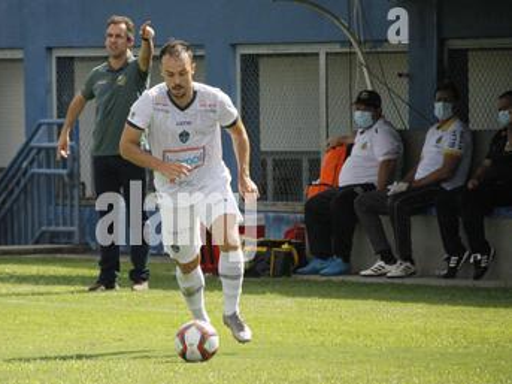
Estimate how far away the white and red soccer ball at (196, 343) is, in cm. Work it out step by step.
Edges: (174, 341), (219, 341)
True span ≈ 28.3 cm
Span in the image = 219 - 174 = 45 px
Focal length ≈ 2060 px
Distance = focal length * true span / span in the image = 2060 * 28.3 / 45 = 1295.5 cm
